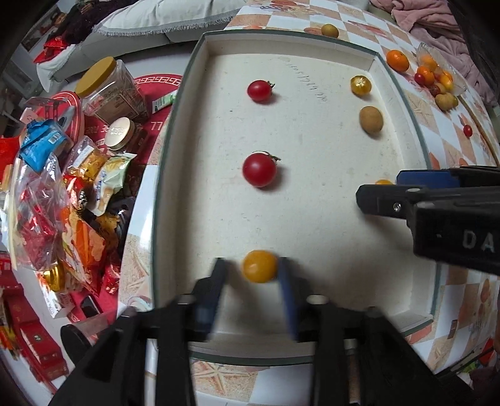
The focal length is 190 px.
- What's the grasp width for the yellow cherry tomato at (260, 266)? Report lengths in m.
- 0.023 m
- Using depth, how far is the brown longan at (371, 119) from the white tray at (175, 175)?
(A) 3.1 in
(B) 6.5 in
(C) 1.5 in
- B
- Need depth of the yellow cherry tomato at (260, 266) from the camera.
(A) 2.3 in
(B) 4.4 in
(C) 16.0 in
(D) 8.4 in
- B
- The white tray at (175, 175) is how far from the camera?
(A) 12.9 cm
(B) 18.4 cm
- A
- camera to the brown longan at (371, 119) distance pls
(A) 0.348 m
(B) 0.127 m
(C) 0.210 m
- B
